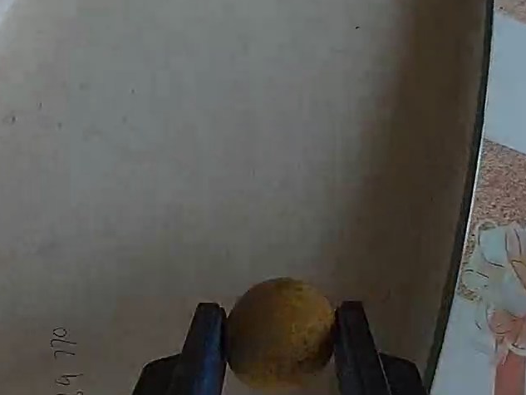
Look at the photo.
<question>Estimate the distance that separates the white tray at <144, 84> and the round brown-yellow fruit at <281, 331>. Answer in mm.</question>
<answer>about 128 mm</answer>
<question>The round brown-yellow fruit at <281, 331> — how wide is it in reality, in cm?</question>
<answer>about 2.4 cm</answer>
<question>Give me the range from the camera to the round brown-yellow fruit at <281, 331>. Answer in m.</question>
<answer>about 0.108 m</answer>
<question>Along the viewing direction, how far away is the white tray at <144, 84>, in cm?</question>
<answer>about 19.9 cm</answer>
